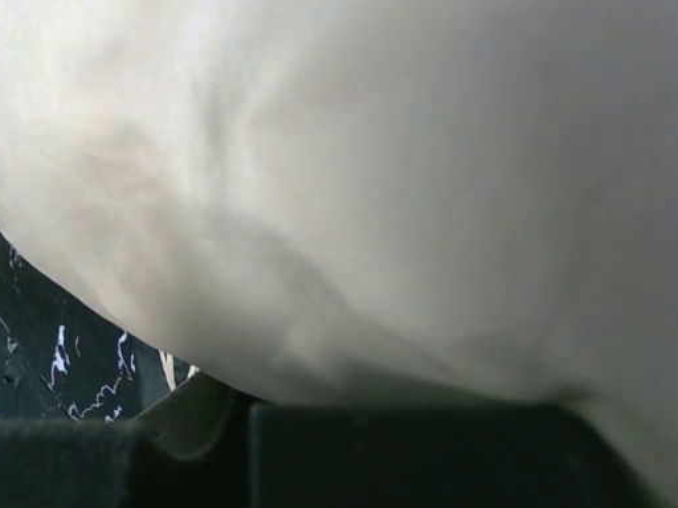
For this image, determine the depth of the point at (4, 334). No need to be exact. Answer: I'd estimate 283 millimetres.
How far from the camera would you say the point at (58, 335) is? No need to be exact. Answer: Roughly 238 millimetres.
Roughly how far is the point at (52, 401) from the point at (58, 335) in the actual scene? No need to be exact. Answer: It's about 51 millimetres.
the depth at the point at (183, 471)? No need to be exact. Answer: Roughly 44 millimetres.
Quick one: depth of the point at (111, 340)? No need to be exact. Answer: Roughly 212 millimetres from the viewpoint.
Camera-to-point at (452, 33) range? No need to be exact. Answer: About 61 millimetres from the camera.
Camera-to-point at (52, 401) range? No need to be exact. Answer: The point at (52, 401) sits about 267 millimetres away.
